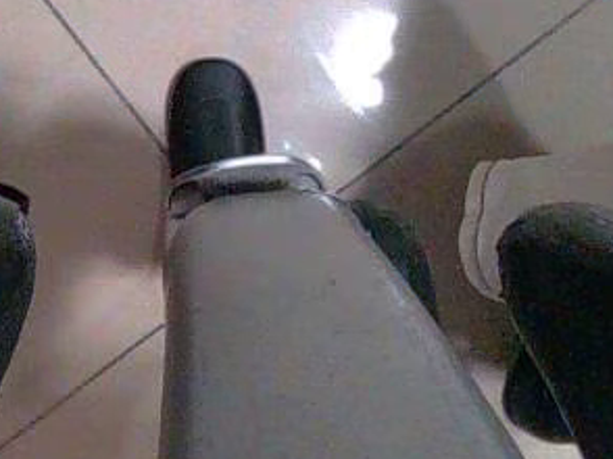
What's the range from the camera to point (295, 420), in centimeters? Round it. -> 16cm
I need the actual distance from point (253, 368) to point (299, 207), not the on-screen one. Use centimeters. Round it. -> 10cm
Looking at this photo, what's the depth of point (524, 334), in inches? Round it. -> 4in
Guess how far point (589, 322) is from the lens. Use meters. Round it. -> 0.09m
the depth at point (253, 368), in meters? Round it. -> 0.17m
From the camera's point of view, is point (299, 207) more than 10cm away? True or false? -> true
